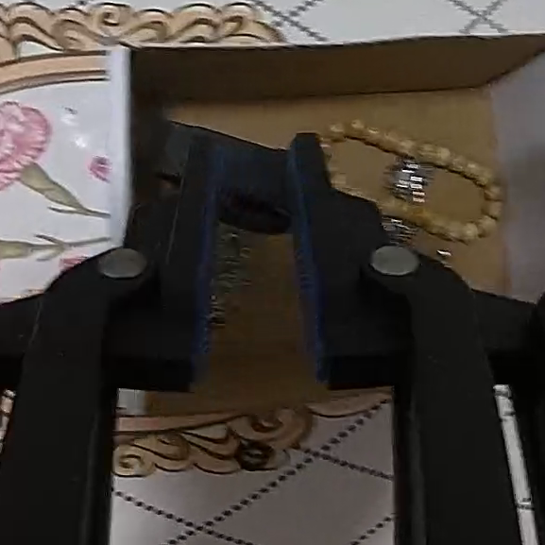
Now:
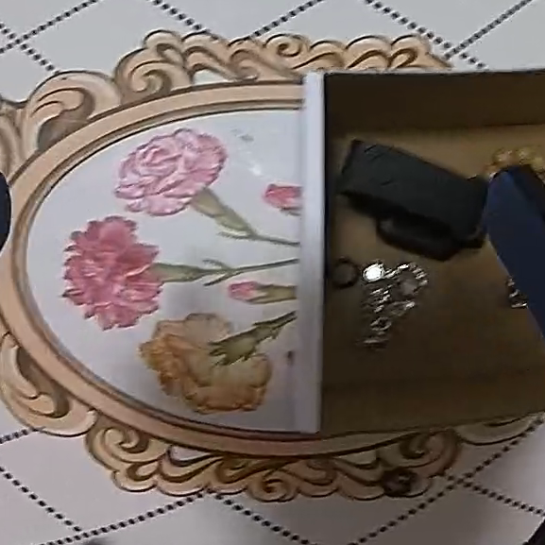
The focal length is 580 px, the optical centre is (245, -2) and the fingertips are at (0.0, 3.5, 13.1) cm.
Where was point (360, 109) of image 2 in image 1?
[176, 81]
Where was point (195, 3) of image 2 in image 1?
out of view
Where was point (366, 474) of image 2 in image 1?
[220, 448]
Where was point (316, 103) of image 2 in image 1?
[121, 78]
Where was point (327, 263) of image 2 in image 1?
[131, 239]
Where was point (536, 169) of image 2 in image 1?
[370, 140]
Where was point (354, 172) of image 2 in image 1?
[163, 147]
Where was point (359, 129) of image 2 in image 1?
[179, 101]
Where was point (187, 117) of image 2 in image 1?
[13, 90]
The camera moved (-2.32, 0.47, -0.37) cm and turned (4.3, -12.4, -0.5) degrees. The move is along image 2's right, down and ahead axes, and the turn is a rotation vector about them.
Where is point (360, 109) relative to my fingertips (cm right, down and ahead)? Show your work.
Same point in image 1: (176, 81)
Lens distortion: small
Corrected for the turn = (176, 81) rotated by (-4.3, 12.4, 0.5) degrees = (301, 126)
Shift in x = 301 - 360 = -59 px
Pixels from centre = 301 - 245 = 56 px
Depth = (focal length * move right - pixels from centre * move ahead) / shift = (580 * (-2.32) - 56 * (-0.37)) / (-59) = (-1345.6 - (-20.72)) / (-59) = -1324.88 / (-59) = 22.5 cm
Right of the camera ≈ 4.6 cm
Down from the camera ≈ 4.4 cm
Offset = (right, down, depth) - fingertips = (4.6, 4.4, 22.5) - (0.0, 3.5, 13.1) = (4.6, 0.9, 9.4) cm
Would closing now pinch that exact spot? no
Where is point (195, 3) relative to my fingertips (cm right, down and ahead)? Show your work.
Same point in image 1: out of view, so can't triangulate
Estimated depth ≈ 27.8 cm
Right of the camera = (x - centre x) * depth / focal length = (195 - 245) * 27.8 / 580 = -2.4 cm
Down from the camera = (y - centre y) * depth / focal length = (3 - (-2)) * 27.8 / 580 = 0.2 cm
Offset = (right, down, depth) - fingertips = (-2.4, 0.2, 27.8) - (0.0, 3.5, 13.1) = (-2.4, -3.3, 14.7) cm
Would closing now pinch that exact spot? no
